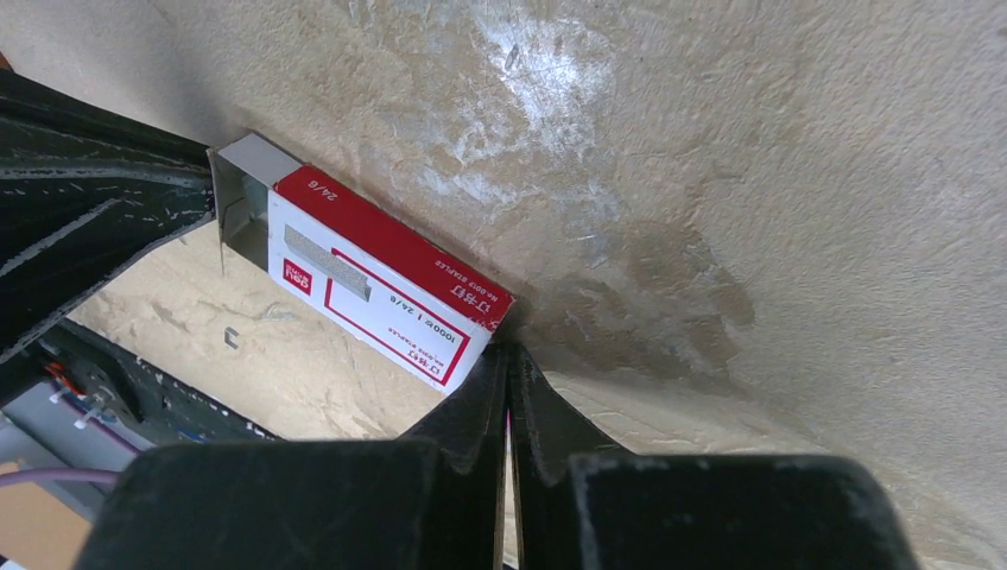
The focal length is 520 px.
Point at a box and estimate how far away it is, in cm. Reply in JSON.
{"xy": [344, 255], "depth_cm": 13.2}
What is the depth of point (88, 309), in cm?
29.9
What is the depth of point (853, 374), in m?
0.106
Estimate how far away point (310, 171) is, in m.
0.136
